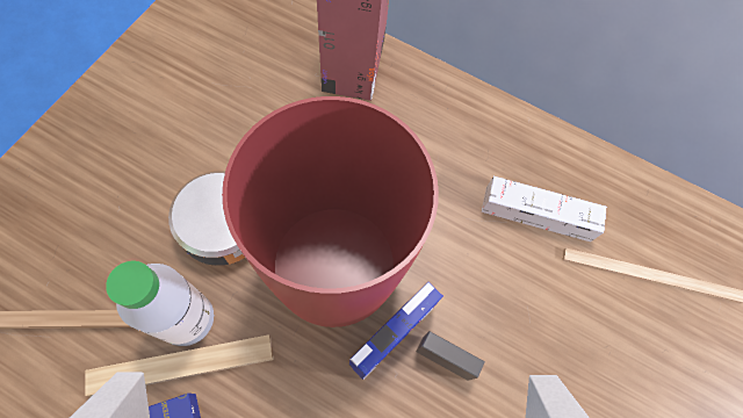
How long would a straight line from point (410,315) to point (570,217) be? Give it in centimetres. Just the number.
19
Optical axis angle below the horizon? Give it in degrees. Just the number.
68
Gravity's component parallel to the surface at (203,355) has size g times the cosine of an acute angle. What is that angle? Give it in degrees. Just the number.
90
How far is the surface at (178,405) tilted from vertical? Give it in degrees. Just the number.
90
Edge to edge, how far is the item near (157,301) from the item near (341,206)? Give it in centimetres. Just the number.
5
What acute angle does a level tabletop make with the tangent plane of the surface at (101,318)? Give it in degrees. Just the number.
0
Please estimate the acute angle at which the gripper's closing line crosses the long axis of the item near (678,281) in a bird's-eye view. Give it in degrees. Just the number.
13
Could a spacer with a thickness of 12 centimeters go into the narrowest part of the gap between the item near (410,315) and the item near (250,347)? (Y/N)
N
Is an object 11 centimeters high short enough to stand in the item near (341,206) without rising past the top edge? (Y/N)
Y
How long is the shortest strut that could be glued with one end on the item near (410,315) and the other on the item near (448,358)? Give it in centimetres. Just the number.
1
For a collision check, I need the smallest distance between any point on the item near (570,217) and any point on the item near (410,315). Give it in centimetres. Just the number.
11
